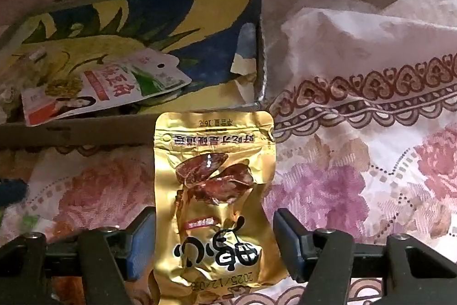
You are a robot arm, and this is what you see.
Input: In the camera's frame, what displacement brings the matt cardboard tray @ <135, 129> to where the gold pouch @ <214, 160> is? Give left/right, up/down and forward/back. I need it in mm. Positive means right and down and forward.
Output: (+63, +16, -111)
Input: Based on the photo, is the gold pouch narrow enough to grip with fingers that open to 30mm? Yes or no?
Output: No
